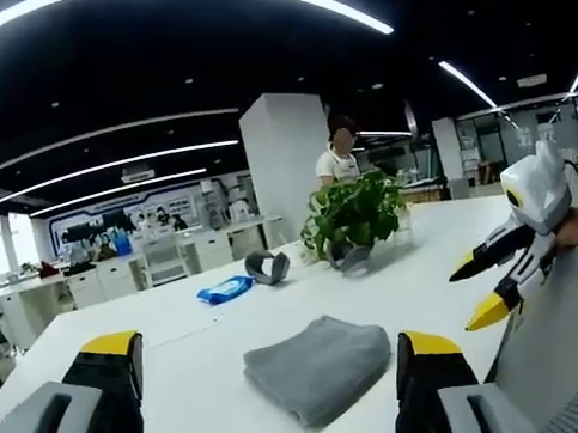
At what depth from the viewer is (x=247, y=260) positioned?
2.923 ft

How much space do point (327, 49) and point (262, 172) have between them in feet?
7.131

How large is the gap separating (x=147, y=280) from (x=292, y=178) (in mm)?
2339

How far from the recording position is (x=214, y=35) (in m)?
2.142

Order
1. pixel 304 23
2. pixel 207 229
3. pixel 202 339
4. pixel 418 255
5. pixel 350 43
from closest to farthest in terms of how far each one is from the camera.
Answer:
pixel 202 339 < pixel 418 255 < pixel 304 23 < pixel 350 43 < pixel 207 229

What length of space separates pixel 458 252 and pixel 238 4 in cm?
261.8

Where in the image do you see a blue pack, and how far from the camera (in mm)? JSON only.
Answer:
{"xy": [224, 290], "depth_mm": 778}

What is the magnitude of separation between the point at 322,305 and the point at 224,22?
2.708 m

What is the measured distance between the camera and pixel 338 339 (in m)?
0.371

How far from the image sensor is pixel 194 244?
278.9cm

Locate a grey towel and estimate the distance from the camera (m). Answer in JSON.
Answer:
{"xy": [318, 367], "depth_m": 0.311}

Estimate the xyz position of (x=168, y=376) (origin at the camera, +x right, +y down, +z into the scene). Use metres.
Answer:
(-0.228, 0.305, 0.373)

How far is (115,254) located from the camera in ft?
9.561

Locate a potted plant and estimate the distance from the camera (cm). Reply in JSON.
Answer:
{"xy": [354, 214], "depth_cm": 79.2}

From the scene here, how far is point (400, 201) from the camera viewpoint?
87.6cm

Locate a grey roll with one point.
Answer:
(268, 267)

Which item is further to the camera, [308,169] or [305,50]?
[308,169]

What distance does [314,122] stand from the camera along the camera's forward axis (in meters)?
3.872

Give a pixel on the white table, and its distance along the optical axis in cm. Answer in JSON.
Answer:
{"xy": [193, 420], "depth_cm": 25.7}

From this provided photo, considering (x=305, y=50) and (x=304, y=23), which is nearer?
(x=304, y=23)

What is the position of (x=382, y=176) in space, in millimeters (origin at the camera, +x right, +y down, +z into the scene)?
(330, -142, 848)

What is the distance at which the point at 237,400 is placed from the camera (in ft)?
0.991
